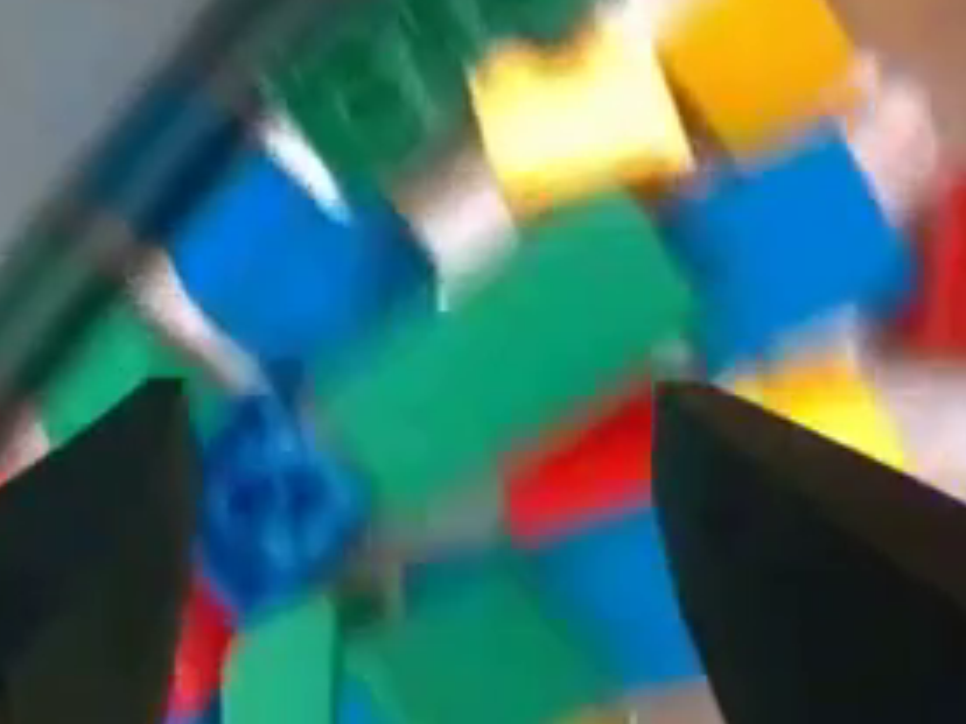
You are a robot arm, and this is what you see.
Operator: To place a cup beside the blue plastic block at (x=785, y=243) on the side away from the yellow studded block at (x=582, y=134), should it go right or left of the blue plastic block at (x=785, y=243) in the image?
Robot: right
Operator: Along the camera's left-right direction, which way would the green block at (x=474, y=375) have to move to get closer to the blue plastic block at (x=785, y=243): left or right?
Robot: right
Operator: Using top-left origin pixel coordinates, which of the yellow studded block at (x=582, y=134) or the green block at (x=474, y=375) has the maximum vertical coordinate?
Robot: the green block
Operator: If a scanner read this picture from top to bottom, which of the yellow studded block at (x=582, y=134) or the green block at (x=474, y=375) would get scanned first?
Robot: the yellow studded block
